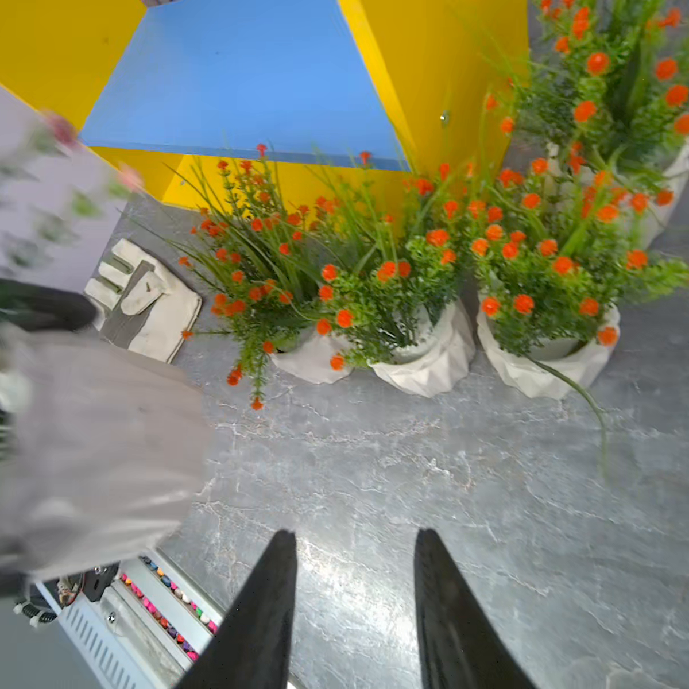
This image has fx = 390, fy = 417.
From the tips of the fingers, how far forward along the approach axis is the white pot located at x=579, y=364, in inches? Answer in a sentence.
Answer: In the pointing direction, the distance still to close between the jaws and the white pot located at x=579, y=364 is 5.6 in.
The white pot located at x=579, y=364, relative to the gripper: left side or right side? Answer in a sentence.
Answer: Horizontally, the white pot located at x=579, y=364 is offset from the gripper to the right.
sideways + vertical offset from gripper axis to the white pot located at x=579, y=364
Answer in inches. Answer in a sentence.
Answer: The alignment correction needed for the white pot located at x=579, y=364 in the gripper's own frame is 5.4 in right and 1.3 in down.
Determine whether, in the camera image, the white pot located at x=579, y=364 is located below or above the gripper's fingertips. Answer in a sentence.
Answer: The white pot located at x=579, y=364 appears above the gripper's fingertips in the camera image.
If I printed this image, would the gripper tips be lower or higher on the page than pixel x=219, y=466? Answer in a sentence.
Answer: In the image, the gripper tips appear lower than pixel x=219, y=466.
